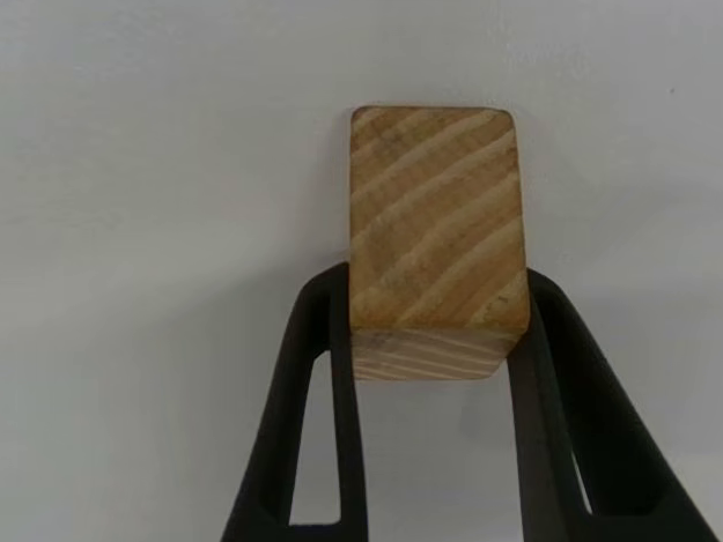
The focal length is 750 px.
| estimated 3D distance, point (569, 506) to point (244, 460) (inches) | 3.4 |
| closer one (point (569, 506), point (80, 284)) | point (569, 506) |
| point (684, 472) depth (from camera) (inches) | 5.7 |
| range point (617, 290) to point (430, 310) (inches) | 1.8 |
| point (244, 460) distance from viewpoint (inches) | 5.9 |
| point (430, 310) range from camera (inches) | 4.0 |
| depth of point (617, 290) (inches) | 5.1 |
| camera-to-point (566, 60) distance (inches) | 4.5 |
